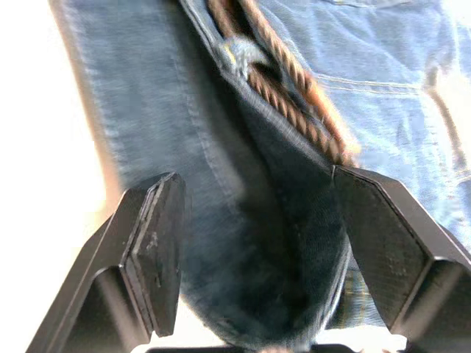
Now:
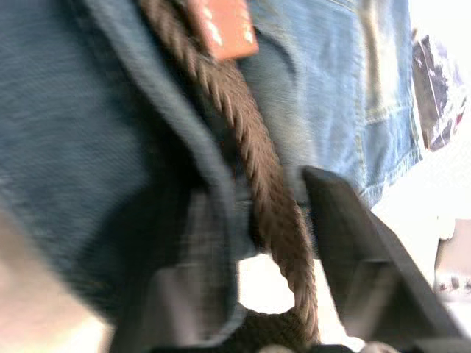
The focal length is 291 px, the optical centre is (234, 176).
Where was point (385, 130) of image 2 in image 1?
out of view
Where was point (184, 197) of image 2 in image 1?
on the gripper
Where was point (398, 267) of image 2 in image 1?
on the gripper
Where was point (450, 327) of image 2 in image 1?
on the gripper
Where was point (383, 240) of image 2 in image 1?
on the gripper
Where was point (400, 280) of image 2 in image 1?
on the gripper
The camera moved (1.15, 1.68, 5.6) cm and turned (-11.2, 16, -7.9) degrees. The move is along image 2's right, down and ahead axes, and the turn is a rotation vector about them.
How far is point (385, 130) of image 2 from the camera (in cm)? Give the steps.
In image 1: out of view, so can't triangulate
Depth by eye ≈ 26.3 cm
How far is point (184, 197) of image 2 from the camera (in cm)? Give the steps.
In image 1: it moves with the camera, so can't triangulate
Depth by eye ≈ 7.5 cm
